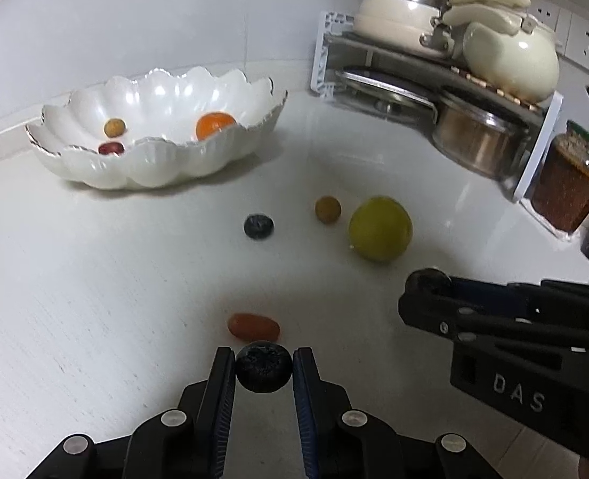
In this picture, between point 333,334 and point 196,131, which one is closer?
point 333,334

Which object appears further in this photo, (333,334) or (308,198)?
(308,198)

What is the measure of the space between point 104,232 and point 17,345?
0.117 m

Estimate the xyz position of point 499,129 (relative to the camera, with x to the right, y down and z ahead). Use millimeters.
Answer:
(281, -155, 367)

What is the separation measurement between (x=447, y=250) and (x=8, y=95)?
1.894ft

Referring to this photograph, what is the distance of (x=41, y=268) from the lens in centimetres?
19.7

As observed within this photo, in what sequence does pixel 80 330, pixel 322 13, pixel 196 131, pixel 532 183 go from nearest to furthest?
pixel 80 330, pixel 196 131, pixel 532 183, pixel 322 13

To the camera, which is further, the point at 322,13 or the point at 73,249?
the point at 322,13

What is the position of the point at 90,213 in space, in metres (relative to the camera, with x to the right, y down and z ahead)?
(-0.180, -0.028, 0.252)

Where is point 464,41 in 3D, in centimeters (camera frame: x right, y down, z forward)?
(26.0, -30.2, 37.9)

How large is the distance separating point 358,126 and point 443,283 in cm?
37.0

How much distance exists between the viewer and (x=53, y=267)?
0.200 meters

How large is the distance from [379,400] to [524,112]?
38.5 cm

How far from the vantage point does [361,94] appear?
2.107ft

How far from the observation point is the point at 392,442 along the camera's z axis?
0.205ft

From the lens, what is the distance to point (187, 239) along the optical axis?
9.47 inches

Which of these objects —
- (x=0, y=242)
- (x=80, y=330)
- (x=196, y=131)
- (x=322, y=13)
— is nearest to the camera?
(x=80, y=330)

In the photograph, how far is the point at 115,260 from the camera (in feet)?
0.703

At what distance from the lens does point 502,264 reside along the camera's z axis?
274 millimetres

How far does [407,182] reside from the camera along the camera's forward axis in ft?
1.185

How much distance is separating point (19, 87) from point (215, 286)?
0.427 meters

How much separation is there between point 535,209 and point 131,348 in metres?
0.499

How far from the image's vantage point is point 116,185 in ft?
0.826
